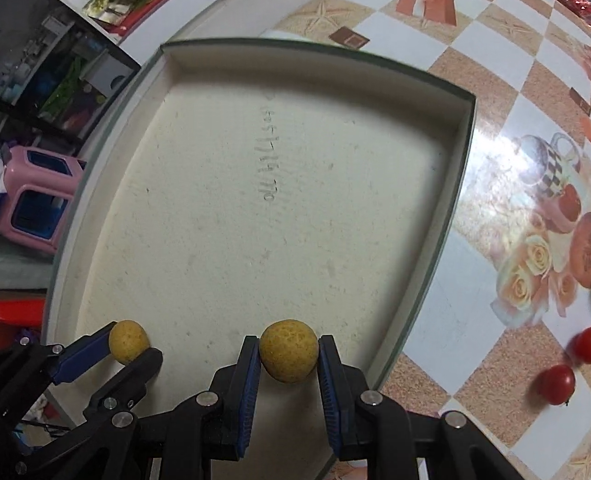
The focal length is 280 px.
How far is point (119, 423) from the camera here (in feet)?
0.176

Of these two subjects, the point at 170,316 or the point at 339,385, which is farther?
the point at 170,316

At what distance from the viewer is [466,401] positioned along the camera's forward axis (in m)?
0.111

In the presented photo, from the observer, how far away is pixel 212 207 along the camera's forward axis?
15.7cm

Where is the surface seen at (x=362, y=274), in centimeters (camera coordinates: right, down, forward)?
(3.2, 1.6, 13.4)

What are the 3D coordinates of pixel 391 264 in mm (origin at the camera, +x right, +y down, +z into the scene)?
(47, 11, 133)

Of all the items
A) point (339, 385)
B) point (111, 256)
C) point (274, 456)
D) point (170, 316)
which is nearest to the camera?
point (339, 385)

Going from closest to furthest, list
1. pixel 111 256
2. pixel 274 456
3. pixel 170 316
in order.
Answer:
pixel 274 456, pixel 170 316, pixel 111 256

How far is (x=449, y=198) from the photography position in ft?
0.377

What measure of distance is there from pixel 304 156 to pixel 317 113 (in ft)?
0.097

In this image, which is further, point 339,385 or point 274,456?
point 274,456

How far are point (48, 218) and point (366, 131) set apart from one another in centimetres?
135.3

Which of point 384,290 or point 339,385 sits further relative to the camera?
point 384,290

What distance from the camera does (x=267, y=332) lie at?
109 mm

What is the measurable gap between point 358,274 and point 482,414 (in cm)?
10.7

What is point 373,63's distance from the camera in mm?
129

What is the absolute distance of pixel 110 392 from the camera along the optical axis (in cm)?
10.3

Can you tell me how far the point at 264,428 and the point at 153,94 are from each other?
236 millimetres

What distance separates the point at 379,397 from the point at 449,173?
0.382 ft

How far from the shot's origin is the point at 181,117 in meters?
0.179

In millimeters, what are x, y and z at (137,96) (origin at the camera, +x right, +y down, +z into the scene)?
(-110, -107, 162)

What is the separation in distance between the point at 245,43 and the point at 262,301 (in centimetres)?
16.4

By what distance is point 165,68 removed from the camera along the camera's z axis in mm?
172
